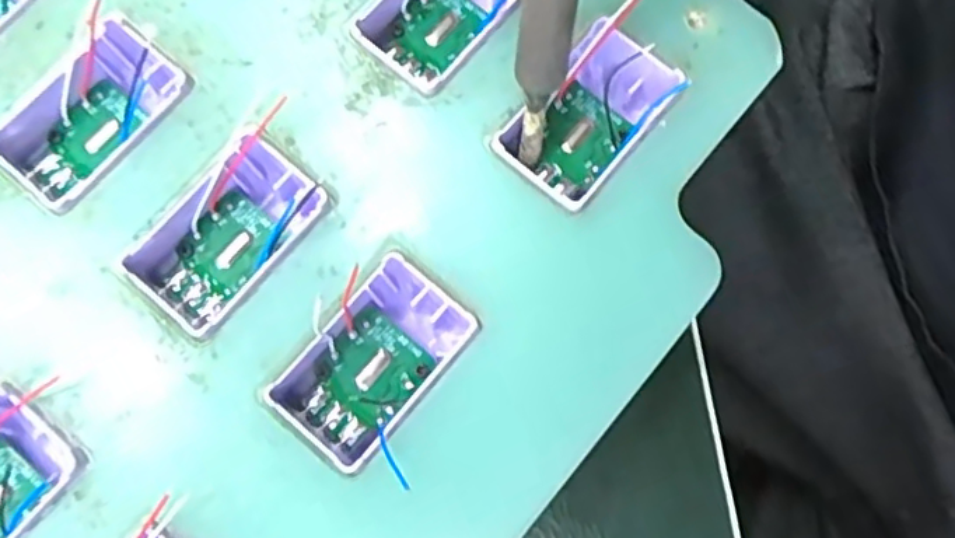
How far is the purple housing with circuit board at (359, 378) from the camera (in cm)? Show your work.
Endpoints: (439, 286), (303, 440)
True size ~ 3.4 cm
Size in pixels = sqrt((439 - 303)**2 + (440 - 286)**2) = 205 px
Focal length ~ 780 px
Distance from the camera = focal length * true size / size in pixels = 780 * 3.4 / 205 = 12.9 cm
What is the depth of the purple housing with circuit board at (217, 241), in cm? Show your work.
Endpoints: (293, 163), (157, 308)
True size ~ 3.4 cm
Size in pixels = sqrt((293 - 157)**2 + (308 - 163)**2) = 199 px
Distance from the camera = focal length * true size / size in pixels = 780 * 3.4 / 199 = 13.3 cm
